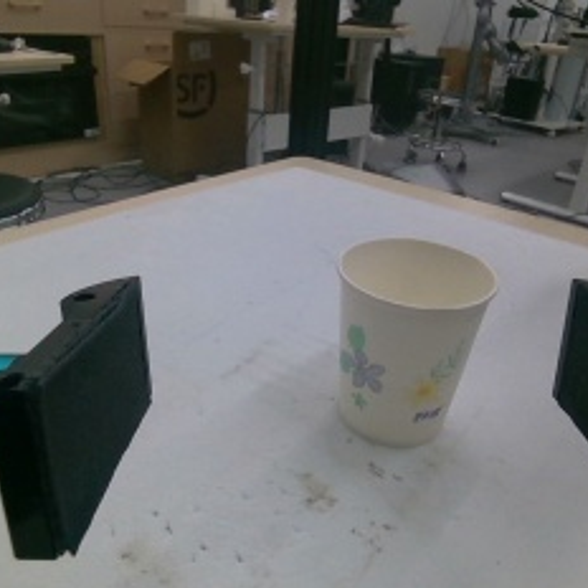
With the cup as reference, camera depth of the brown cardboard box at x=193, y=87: farther.
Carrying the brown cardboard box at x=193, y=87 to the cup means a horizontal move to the right in the frame.
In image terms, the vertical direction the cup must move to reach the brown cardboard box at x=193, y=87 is up.
